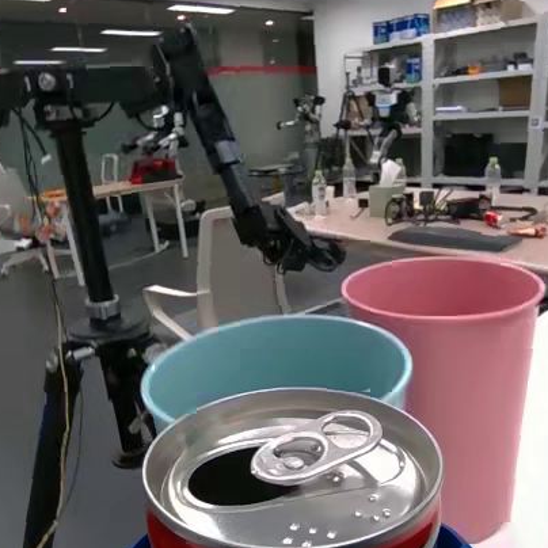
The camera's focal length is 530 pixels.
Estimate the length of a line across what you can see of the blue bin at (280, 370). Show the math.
Actual span ≈ 16.1 cm
Opposite edges: (143, 380), (407, 354)
Apparent span = √((407 − 143)² + (380 − 354)²) = 265 px
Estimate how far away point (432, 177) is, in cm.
747.1
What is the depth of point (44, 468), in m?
0.710
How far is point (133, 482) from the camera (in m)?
2.086
